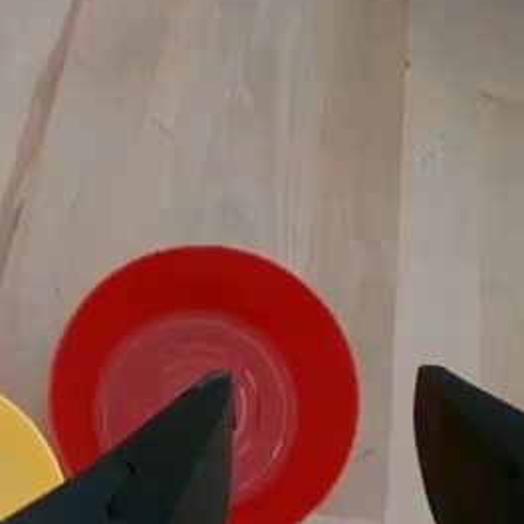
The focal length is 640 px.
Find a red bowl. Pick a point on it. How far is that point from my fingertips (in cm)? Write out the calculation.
Where the fingertips would meet: pixel (318, 393), depth ≈ 10.9 cm
Red bowl: pixel (199, 310), depth ≈ 29.0 cm
Ahead = object depth - fingertip depth = 29.0 - 10.9 = 18.1 cm
Right of the fingertips ≈ -3.6 cm
Down from the fingertips ≈ -0.7 cm
Total distance = √(ahead² + right² + down²) = √(18.1² + (-3.6)² + (-0.7)²) = 18.5 cm
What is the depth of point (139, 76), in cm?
33.7
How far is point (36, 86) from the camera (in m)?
0.323
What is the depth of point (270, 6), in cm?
37.1
